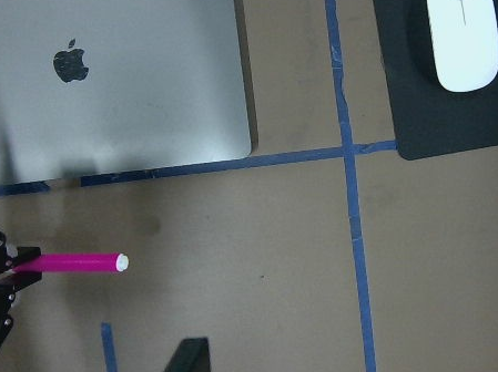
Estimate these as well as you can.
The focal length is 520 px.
Measure the gap from the fingertips to the pink pen @ 114,262. Report lengths in cm. Reply in plain English.
Straight-line range from the fingertips to the pink pen @ 114,262: 32.2 centimeters.
